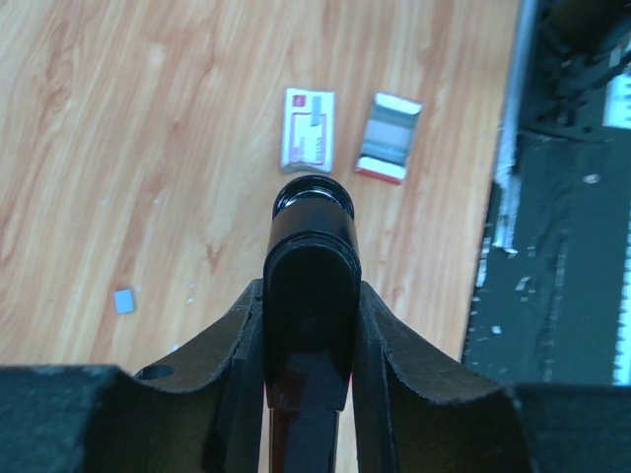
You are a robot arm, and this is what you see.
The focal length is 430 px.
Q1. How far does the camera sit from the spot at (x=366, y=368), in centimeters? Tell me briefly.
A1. The z-distance from the camera to the spot at (x=366, y=368) is 9.5cm.

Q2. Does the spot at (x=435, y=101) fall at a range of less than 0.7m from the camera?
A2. yes

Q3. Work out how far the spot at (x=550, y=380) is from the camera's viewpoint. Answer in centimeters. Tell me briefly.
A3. From where the picture was taken, the spot at (x=550, y=380) is about 32.0cm away.

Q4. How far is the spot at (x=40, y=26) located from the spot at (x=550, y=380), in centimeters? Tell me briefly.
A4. From the spot at (x=40, y=26) to the spot at (x=550, y=380) it is 50.0cm.

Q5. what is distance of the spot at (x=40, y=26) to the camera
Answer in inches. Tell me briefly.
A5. From the lens, the spot at (x=40, y=26) is about 13.9in away.

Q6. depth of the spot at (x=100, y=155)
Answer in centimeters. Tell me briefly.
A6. The z-distance from the camera to the spot at (x=100, y=155) is 33.8cm.

